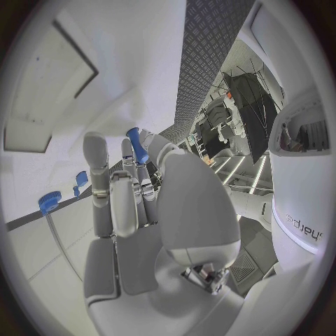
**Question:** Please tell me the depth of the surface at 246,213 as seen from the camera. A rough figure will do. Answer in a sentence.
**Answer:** In camera coordinates, the surface at 246,213 has a depth of 31 centimeters.

